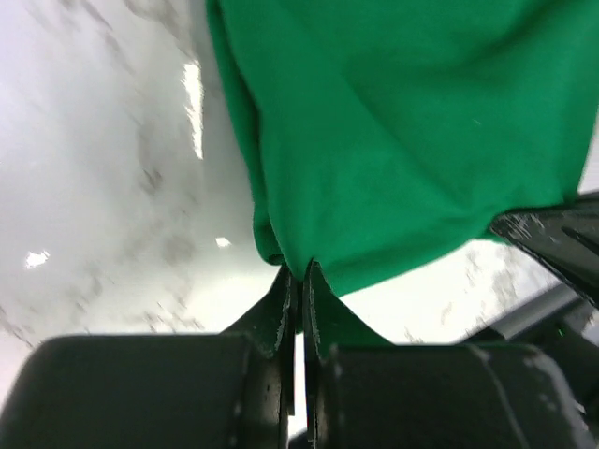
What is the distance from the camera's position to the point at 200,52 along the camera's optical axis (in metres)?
0.120

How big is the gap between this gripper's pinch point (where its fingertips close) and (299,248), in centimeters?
1.0

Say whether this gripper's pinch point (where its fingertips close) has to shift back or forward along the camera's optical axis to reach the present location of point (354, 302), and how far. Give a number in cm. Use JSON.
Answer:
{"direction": "forward", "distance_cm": 6.8}

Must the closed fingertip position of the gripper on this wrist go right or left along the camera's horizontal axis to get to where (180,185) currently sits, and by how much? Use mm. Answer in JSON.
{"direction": "left", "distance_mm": 45}

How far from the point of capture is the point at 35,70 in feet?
0.332

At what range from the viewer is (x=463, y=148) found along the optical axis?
184 mm

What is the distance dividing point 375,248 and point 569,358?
1.056ft

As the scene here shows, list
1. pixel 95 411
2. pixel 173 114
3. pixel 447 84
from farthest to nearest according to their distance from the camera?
pixel 447 84, pixel 173 114, pixel 95 411

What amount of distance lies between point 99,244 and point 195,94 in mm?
63

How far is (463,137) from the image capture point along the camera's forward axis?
7.16 inches

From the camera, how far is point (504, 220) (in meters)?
0.206

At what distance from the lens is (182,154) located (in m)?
0.131

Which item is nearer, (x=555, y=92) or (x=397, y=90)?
(x=397, y=90)

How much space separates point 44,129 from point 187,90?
0.145 ft

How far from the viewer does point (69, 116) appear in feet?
0.360

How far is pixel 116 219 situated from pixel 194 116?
46 mm

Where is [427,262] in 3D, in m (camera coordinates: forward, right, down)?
(0.204, 0.068, 0.020)

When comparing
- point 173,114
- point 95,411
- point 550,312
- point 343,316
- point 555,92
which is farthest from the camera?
point 550,312

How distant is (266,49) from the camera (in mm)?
125

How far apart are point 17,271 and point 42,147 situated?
0.144ft

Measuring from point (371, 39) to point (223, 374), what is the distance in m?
0.147

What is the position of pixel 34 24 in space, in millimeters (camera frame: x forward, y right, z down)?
(97, -72, -54)

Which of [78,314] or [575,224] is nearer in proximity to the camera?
[78,314]

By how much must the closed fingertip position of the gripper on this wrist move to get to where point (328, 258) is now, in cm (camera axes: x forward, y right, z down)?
(1.6, 1.2, -0.4)

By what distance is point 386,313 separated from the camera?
0.239m

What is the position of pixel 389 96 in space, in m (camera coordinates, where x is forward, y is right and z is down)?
(0.158, 0.037, -0.056)

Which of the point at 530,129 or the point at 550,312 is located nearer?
the point at 530,129
